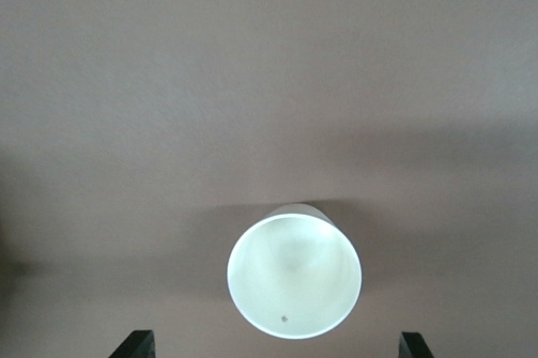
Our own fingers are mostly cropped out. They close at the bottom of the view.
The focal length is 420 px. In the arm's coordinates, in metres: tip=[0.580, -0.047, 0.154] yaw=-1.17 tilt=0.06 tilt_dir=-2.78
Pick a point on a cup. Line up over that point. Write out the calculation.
Cup: pixel (293, 263)
Spot straight below the gripper: (289, 250)
Error right in the picture ~ 0.002 m
Error up in the picture ~ -0.010 m
Picture right, in the arm's axes = (cos(yaw), sin(yaw)) = (cos(-1.17), sin(-1.17)) = (0.390, -0.921)
Picture up, in the arm's axes = (-sin(yaw), cos(yaw)) = (0.921, 0.390)
Move = error right * picture right + error up * picture up = 0.002 * (0.390, -0.921) + (-0.010) * (0.921, 0.390) = (-0.008, -0.006) m
Goal = tip + move = (0.580, -0.047) + (-0.008, -0.006) = (0.572, -0.053) m
Length of the move = sqrt((-0.008)**2 + (-0.006)**2) = 0.010 m
Lined up before the move (within 0.02 m)? 0.010 < 0.02, so yes
